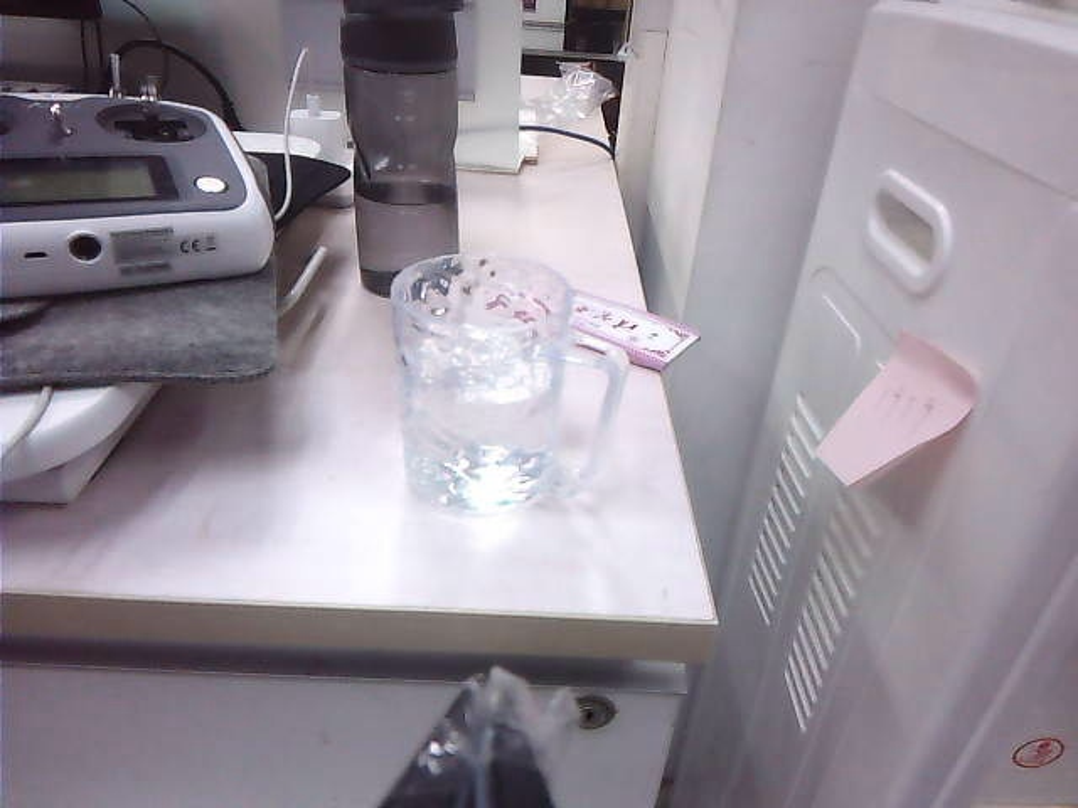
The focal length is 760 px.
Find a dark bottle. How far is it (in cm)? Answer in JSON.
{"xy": [398, 42], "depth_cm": 44.9}
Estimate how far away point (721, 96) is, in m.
0.49
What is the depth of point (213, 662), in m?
0.33
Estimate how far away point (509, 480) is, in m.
0.35
